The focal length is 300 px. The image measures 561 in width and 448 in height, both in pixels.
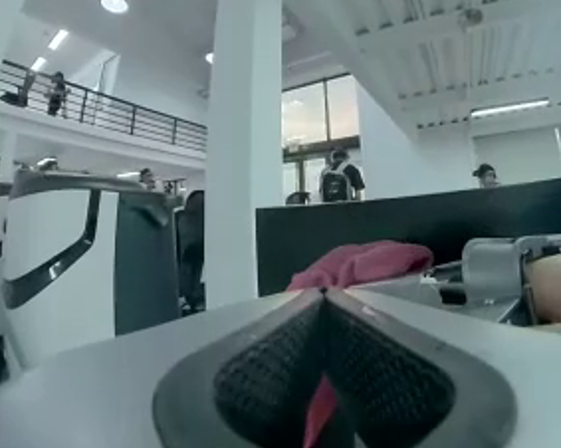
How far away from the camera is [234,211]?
46.64 inches

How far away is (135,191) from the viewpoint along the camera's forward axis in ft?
3.626

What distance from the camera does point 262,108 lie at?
3.701ft

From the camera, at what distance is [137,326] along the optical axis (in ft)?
3.901

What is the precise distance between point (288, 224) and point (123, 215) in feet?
3.230

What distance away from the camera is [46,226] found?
36.02 inches

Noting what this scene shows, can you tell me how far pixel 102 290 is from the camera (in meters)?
1.032

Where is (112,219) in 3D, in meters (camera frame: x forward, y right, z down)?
(1.046, -0.610, 0.004)

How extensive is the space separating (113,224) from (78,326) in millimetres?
386

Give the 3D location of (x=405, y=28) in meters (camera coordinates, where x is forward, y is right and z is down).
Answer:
(2.178, 1.140, -1.754)

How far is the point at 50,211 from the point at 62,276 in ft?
0.721

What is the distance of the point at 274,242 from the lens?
1.017 ft

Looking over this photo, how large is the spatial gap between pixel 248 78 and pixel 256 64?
6.8cm

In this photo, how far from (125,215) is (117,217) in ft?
0.102

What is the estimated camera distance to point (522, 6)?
1.552 metres

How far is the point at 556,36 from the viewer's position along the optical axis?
1972 millimetres

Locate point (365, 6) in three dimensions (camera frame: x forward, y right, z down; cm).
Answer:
(199.7, 70.1, -180.7)

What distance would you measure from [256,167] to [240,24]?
685 mm
